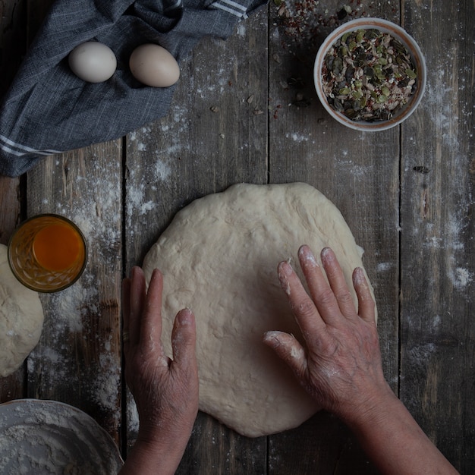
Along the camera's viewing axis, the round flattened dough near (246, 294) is 836 mm out.
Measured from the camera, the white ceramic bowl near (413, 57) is 840 mm away.
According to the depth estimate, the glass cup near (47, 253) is 833 mm from the camera.
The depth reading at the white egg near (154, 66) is 805 mm.
